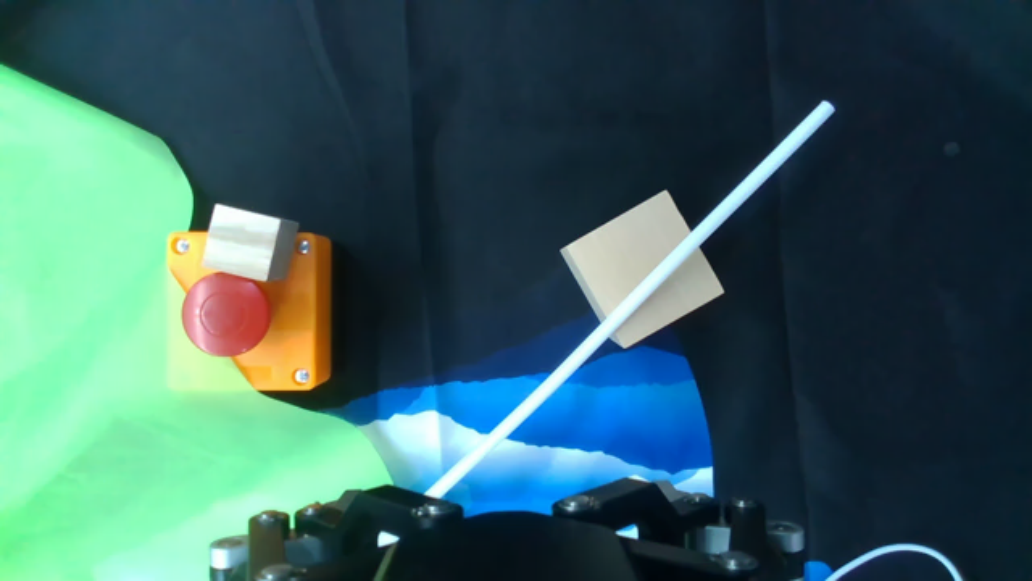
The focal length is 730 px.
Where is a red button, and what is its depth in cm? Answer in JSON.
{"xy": [228, 312], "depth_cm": 33.6}
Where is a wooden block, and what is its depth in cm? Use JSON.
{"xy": [249, 250], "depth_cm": 32.9}
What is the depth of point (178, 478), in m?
0.405
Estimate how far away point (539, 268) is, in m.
0.423
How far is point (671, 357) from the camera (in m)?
0.424
